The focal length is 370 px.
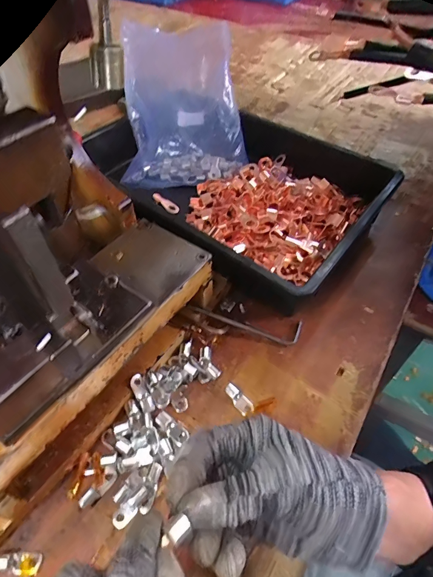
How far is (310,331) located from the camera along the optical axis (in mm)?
375

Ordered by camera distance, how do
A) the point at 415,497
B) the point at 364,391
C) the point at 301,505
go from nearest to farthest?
the point at 301,505 → the point at 415,497 → the point at 364,391

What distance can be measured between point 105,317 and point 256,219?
0.760 feet

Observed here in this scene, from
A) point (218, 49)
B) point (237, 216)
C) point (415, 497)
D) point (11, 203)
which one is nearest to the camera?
point (11, 203)

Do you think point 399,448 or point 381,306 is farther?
point 399,448

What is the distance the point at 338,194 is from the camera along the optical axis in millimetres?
476

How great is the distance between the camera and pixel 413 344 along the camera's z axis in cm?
48.3

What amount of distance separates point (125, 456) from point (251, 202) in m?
0.30

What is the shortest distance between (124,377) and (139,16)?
1.18 metres

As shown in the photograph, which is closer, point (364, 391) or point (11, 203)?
point (11, 203)

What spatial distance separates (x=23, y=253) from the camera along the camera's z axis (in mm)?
168

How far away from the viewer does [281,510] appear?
0.630 ft

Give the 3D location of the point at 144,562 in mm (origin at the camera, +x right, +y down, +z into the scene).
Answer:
(-32, 120, 161)

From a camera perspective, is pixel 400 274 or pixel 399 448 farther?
pixel 399 448

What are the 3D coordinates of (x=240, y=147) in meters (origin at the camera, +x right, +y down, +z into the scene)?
(0.035, -0.204, 0.530)

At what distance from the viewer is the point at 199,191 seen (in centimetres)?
51.3

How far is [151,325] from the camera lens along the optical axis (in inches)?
11.61

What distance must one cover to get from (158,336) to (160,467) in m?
0.12

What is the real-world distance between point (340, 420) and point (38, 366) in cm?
24.3

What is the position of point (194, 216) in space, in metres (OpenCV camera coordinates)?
(-0.027, -0.092, 0.467)

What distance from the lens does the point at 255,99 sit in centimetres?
71.3

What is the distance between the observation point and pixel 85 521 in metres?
0.27

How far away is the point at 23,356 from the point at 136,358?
13.4cm
